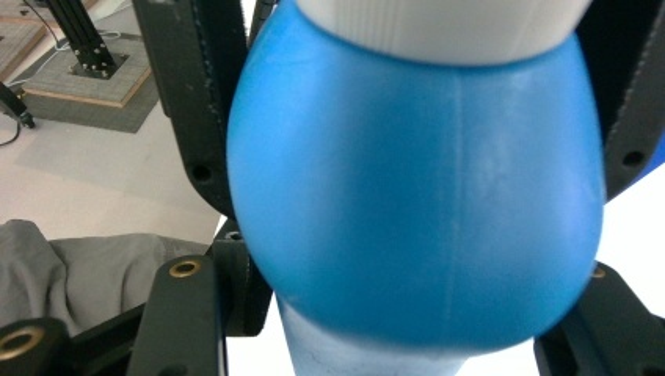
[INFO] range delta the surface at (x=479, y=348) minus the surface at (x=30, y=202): -1.035 m
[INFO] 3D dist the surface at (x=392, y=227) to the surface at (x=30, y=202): 1.436 m
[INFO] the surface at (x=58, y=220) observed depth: 1.071 m
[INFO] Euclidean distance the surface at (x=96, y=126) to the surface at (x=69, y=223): 0.418 m
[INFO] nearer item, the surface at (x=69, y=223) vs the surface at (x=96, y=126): the surface at (x=69, y=223)
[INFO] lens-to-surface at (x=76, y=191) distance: 1.128 m
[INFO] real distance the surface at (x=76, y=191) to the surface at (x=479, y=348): 1.383 m
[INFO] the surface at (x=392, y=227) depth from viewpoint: 0.052 m
